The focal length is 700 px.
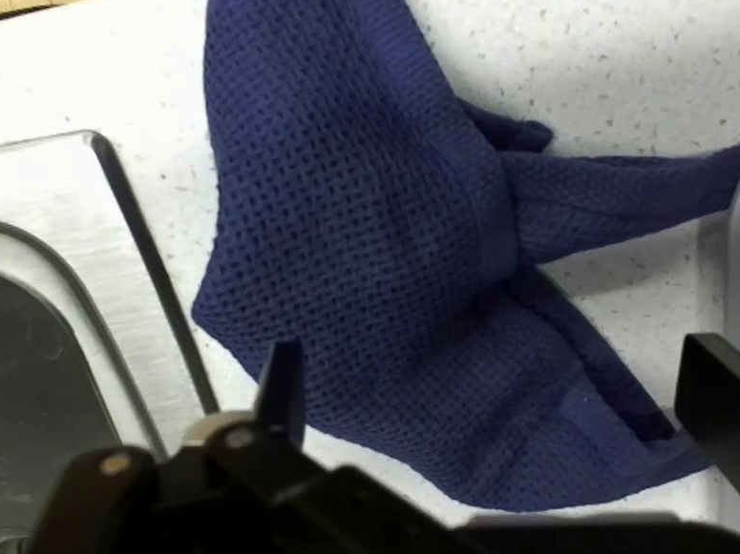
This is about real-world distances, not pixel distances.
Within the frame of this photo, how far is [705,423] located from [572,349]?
149 millimetres

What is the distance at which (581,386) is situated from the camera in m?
0.283

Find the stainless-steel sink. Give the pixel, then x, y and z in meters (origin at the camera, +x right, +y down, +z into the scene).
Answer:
(130,304), at (-0.100, 0.012, 0.288)

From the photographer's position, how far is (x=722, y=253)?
279mm

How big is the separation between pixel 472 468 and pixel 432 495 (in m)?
0.053

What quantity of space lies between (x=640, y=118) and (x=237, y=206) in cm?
15.8

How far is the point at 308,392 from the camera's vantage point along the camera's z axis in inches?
9.57

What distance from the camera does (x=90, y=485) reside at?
0.101m

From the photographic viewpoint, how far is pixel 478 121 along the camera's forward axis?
25.2 centimetres

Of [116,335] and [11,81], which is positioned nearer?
[11,81]

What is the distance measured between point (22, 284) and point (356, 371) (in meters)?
0.152

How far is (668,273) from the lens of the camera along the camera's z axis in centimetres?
29.2

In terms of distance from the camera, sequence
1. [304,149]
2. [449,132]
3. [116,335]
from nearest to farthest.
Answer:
[304,149] < [449,132] < [116,335]

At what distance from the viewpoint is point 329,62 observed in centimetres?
22.9

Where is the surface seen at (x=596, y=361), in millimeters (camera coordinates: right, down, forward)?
(97, 37, 301)

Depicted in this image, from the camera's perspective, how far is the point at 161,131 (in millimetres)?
265

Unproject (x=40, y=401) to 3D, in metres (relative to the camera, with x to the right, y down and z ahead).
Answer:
(-0.216, 0.082, 0.453)

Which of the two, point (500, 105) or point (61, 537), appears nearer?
point (61, 537)
